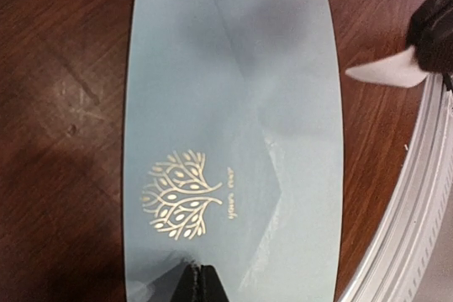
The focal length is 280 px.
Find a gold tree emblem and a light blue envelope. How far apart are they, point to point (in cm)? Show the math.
Gold tree emblem: at (176, 198), depth ≈ 9.7 cm
Light blue envelope: at (234, 177), depth ≈ 10.7 cm
Offset in the image plane ≈ 2.2 cm
Depth offset = 10.7 - 9.7 = 1.0 cm
Total distance = √(offset in the image plane² + depth offset²) = √(2.2² + 1.0²) = 2.4 cm
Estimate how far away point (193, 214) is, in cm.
9.9
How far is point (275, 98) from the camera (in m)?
0.120
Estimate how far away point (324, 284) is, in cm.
12.8
